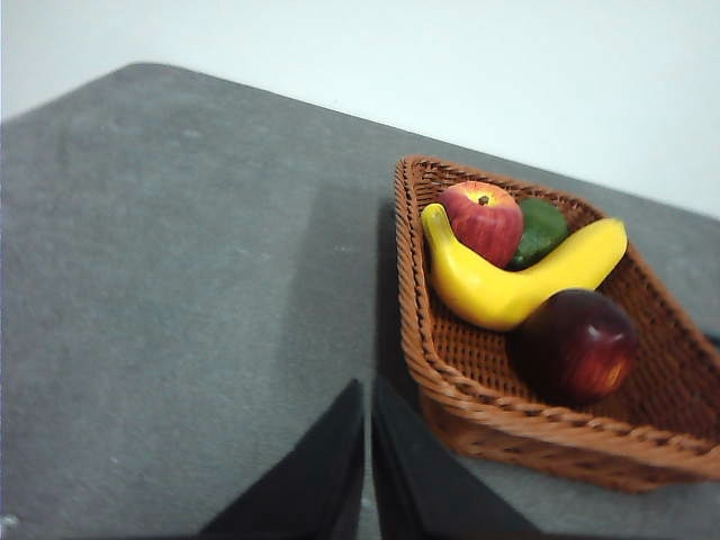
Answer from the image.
Am I closer to the plum located at (577,343) or to the wicker basket located at (529,434)? Tell me briefly.
=> The wicker basket.
how far r the fingers from the red apple located at (483,218)
Measure in millimeters. Answer in a sentence.
=> It measures 243 millimetres.
Measured only along the gripper's pointing direction, how far away from the fingertips is the banana located at (507,281)? Measure in millimeters. Tell me briefly.
=> 196 millimetres forward.
In a straight line, how far is the green fruit located at (542,230) from the fingertips? Measure in millimeters. Tell me briefly.
=> 311 millimetres.
Operator check: the banana located at (507,281) left or right of TCP? Tell me briefly.
=> Looks like right.
